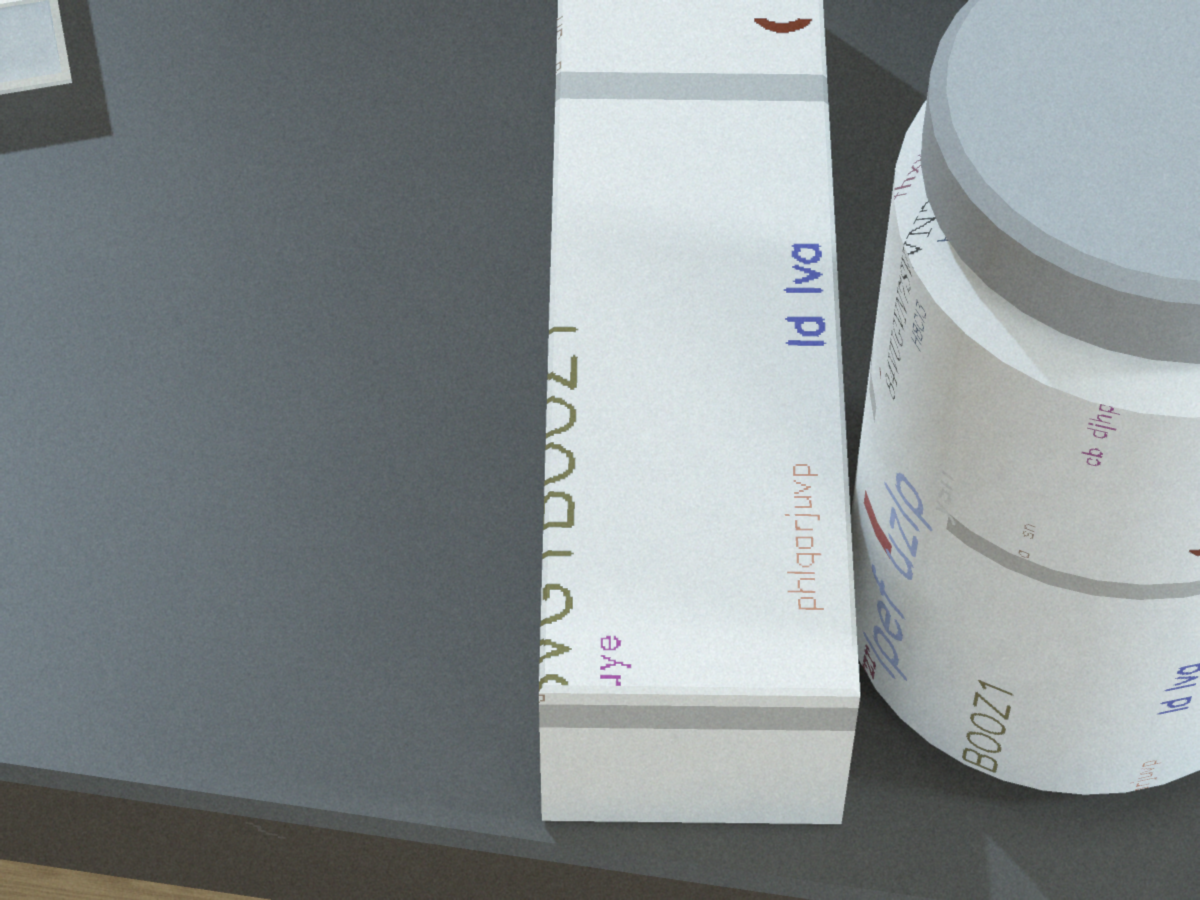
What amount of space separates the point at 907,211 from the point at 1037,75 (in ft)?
0.081

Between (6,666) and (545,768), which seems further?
(6,666)

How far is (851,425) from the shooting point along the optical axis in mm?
467

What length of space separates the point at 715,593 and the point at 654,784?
1.24 inches

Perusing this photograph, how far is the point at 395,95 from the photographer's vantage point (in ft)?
1.683

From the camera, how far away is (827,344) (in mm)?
429

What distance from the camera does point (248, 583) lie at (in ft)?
1.468

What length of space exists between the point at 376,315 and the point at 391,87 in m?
0.055

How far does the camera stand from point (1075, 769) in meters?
0.412

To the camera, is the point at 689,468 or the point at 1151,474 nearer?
the point at 1151,474

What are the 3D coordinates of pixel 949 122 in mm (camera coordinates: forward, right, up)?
(348, 43, 41)

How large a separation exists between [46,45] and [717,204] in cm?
13.9

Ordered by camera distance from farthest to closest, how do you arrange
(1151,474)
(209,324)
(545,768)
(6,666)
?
(209,324) > (6,666) > (545,768) > (1151,474)

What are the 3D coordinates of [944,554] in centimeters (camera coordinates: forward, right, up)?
(38.8, 4.8, -1.4)

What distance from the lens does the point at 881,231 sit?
493 millimetres

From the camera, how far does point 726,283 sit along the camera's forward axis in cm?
43.7

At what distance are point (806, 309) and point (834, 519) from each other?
0.131 ft

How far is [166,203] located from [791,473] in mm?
142

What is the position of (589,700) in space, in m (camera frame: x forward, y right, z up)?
(0.393, -0.001, -0.035)

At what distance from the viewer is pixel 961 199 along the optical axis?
345 mm

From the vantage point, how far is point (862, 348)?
47.7 centimetres

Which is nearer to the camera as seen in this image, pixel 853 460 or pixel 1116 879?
pixel 1116 879

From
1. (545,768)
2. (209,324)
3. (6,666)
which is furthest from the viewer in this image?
(209,324)
